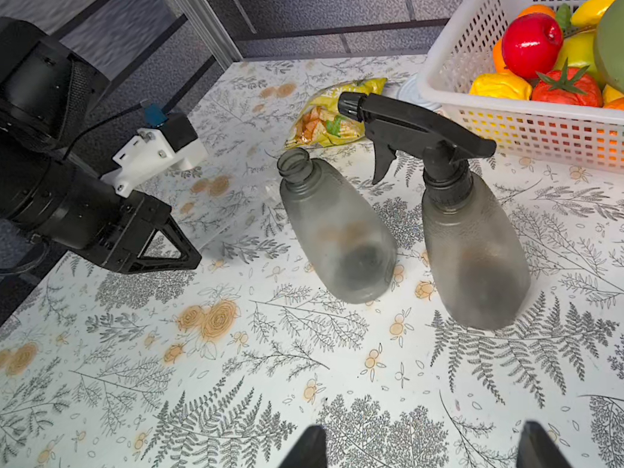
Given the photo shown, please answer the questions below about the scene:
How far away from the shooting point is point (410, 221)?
0.439 metres

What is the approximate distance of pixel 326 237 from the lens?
0.350 meters

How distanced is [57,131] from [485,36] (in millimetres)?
435

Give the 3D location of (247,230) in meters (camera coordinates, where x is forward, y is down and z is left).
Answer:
(0.561, -0.006, 0.076)

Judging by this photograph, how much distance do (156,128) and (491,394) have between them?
372 millimetres

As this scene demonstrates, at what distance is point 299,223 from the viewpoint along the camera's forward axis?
13.67 inches

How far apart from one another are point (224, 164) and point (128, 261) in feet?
0.976

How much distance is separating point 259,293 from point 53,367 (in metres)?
0.270

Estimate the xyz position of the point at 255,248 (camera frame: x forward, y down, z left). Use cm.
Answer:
(53.5, 1.6, 6.2)

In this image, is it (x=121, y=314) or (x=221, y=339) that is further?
(x=121, y=314)

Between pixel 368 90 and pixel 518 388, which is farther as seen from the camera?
pixel 368 90

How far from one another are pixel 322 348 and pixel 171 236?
178mm

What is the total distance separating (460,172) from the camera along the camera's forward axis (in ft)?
0.755

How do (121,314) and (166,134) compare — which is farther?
(121,314)

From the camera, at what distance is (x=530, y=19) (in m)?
0.363

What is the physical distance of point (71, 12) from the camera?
73.3 centimetres

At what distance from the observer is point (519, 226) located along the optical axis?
0.367 meters

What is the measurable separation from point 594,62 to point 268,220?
41.4 centimetres

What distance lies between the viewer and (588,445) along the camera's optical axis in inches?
9.86

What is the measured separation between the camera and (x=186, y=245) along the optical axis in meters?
0.448

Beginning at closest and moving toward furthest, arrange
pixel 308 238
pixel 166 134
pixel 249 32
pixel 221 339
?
pixel 308 238
pixel 166 134
pixel 221 339
pixel 249 32

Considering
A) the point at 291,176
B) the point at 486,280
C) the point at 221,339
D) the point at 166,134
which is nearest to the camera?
the point at 486,280

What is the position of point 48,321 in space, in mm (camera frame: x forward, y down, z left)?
(639, 104, 328)
